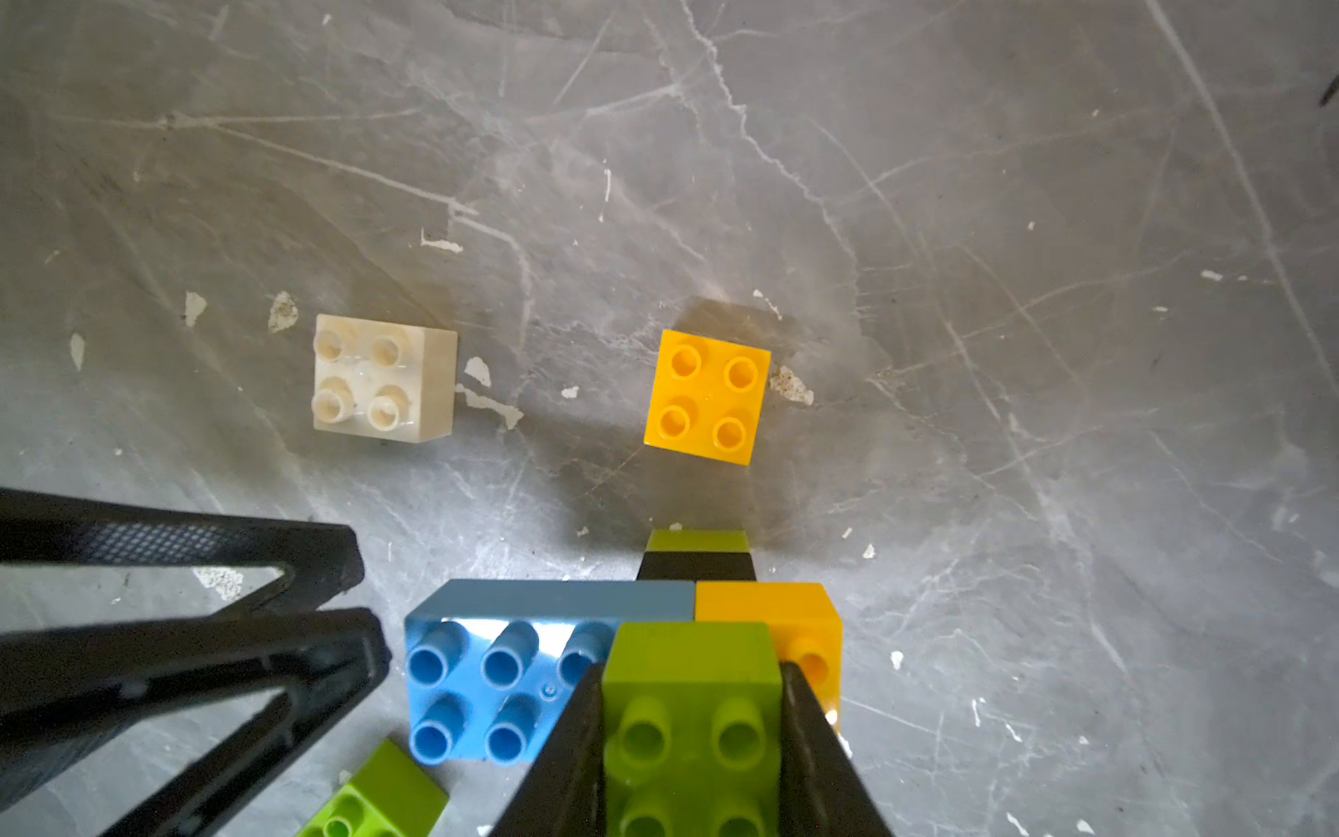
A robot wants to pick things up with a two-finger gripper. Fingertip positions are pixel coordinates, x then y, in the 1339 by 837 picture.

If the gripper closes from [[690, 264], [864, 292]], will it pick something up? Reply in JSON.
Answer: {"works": false, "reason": "misses"}

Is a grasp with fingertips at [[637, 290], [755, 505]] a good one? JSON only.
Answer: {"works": true}

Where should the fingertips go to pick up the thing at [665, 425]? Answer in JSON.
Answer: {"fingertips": [[622, 377], [789, 413]]}

